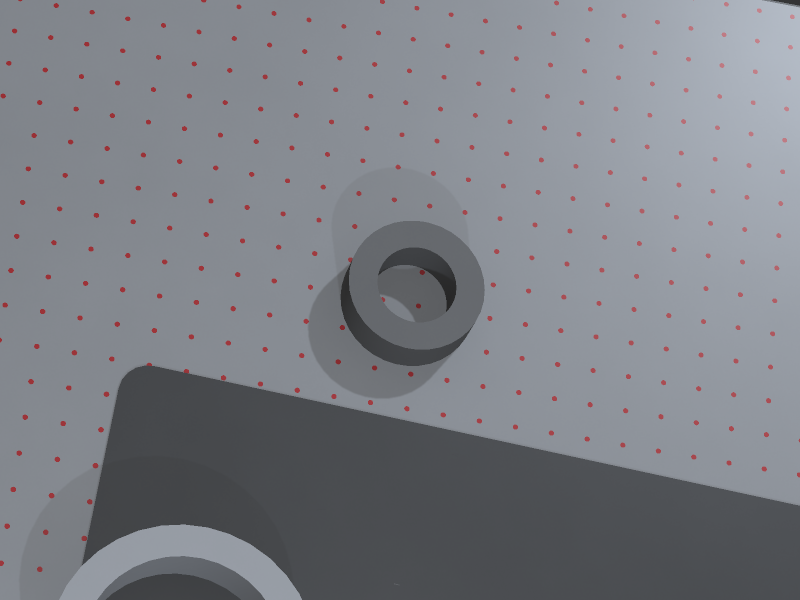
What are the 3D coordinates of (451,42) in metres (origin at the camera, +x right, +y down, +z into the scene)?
(0.022, -0.108, 1.228)

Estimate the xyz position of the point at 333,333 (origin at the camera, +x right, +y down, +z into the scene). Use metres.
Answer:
(-0.027, 0.013, 1.171)

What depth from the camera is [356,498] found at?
3.763ft

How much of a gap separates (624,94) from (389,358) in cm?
16.2

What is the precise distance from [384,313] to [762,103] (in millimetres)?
204

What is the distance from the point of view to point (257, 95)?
120.2 centimetres

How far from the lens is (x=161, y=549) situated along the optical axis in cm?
109.9

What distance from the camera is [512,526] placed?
1155mm

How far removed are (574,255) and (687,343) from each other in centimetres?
5.9

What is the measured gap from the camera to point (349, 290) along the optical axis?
1.16 metres

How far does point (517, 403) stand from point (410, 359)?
0.05m

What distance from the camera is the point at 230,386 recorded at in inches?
45.42

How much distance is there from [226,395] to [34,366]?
0.08 m

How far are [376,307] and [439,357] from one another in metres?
0.04

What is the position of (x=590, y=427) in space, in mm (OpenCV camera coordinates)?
(76, 51, 1178)

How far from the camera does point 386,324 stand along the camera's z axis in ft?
3.79

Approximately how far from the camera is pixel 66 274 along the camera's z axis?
115.8 cm

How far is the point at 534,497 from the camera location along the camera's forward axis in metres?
1.16
